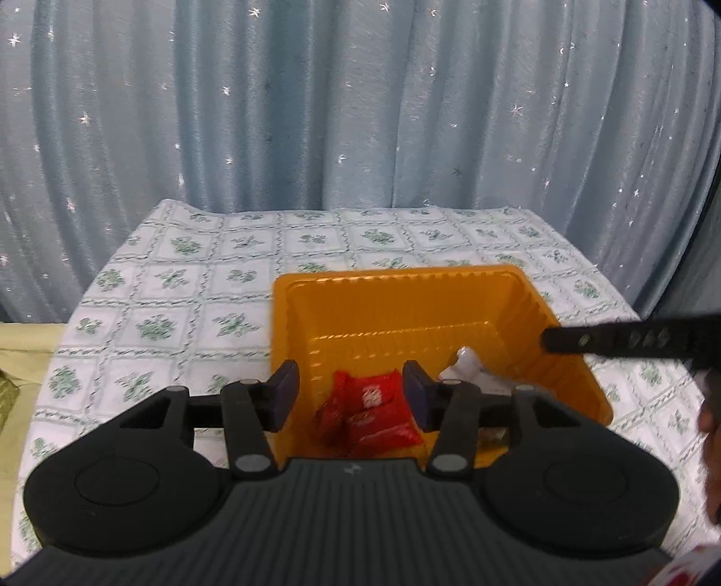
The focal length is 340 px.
Which object has the greater depth, point (531, 54) or point (170, 52)? point (531, 54)
Range to point (385, 366), in millimetres? Just the number. 325
What distance is there between point (317, 158) and point (531, 54), in millimetres? Just the number. 475
Give the 3D distance separating point (170, 52) and point (374, 92). Measure in millimetres. Just the number. 350
If I'm looking through this camera, how far away is point (468, 380), in millimetres? Just the number. 291
What is the distance between point (460, 397) and point (385, 366), measured point to point, in millimetres? Just the number. 241
How far is point (317, 158) from me, looking through this camera, in millimetres? Just the number. 579
